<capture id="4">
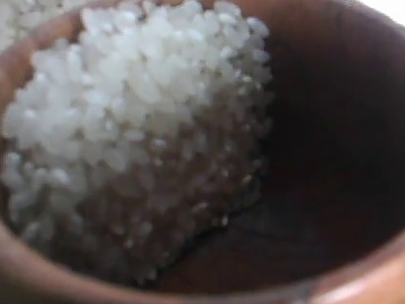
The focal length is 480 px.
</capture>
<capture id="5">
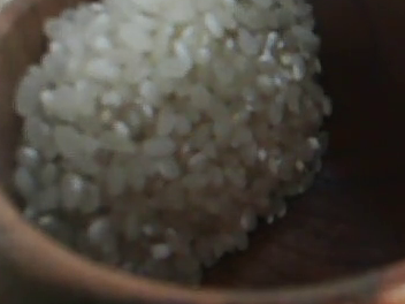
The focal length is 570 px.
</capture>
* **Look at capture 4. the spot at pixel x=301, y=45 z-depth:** 3.9 in
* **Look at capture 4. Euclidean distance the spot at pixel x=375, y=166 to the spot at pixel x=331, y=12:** 1.3 in
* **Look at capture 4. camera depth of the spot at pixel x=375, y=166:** 3.9 in
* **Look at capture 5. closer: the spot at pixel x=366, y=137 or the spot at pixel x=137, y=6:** the spot at pixel x=137, y=6
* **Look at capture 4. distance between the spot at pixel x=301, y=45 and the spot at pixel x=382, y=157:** 1.1 in
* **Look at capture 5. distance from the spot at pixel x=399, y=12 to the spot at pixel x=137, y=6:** 1.7 in
